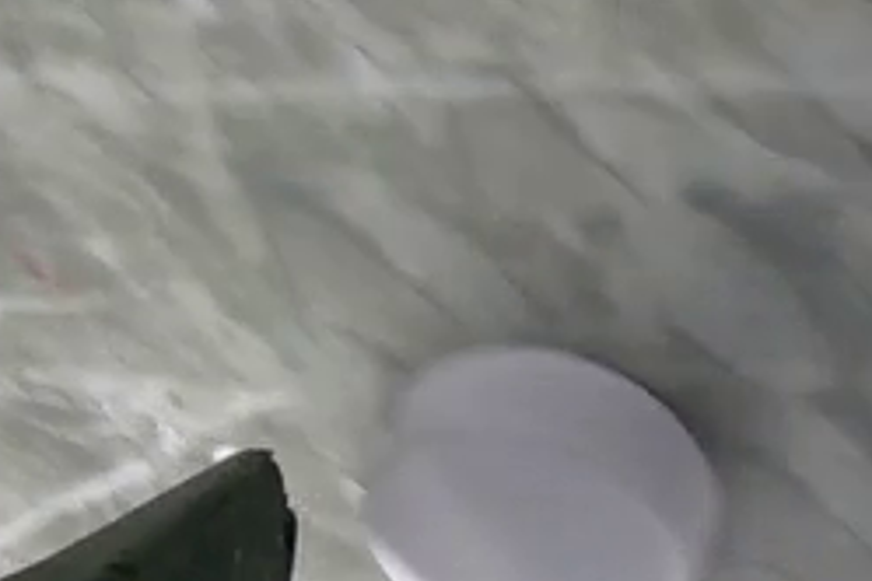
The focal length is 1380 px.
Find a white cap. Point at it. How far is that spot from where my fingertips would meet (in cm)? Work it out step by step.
Where the fingertips would meet: pixel (596, 488), depth ≈ 14.9 cm
White cap: pixel (537, 509), depth ≈ 16.8 cm
Forward = object depth - fingertip depth = 16.8 - 14.9 = 1.9 cm
Right of the fingertips ≈ -0.8 cm
Down from the fingertips ≈ 0.5 cm
Total distance = √(forward² + right² + down²) = √(1.9² + (-0.8)² + 0.5²) = 2.1 cm
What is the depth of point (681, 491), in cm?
16.0
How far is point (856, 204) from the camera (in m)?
0.133
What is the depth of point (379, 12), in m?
0.132
